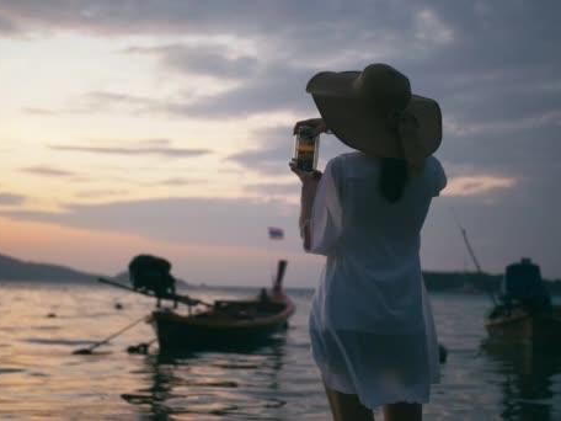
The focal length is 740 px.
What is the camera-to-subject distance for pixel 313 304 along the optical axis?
9.04 ft

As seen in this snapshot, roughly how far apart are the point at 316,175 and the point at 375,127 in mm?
309

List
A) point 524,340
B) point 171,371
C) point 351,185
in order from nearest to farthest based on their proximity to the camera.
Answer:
1. point 351,185
2. point 171,371
3. point 524,340

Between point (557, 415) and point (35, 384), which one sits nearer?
point (557, 415)

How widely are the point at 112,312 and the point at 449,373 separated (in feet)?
146

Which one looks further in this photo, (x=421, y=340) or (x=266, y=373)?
(x=266, y=373)

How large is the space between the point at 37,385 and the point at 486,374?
10.8 meters

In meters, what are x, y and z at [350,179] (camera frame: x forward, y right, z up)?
(2.60, 0.25, 0.11)

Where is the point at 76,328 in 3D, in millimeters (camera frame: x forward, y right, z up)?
(34801, -9591, -5535)

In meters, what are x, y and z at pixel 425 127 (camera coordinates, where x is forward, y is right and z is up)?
(2.70, 0.53, 0.30)

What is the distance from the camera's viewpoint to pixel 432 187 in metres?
2.78

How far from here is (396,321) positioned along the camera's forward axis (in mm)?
2665

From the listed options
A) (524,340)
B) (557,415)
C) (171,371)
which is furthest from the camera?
(524,340)

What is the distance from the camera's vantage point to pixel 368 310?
2.62m

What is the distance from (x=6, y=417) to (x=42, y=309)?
1929 inches

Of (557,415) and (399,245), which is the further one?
(557,415)

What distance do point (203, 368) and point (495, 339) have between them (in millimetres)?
13897

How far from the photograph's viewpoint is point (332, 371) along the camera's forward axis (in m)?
2.67

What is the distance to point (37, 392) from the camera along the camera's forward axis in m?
12.7

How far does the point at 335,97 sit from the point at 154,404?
9691mm

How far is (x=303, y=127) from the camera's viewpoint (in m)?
2.92

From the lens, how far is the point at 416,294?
271 cm

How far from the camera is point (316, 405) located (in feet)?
39.7
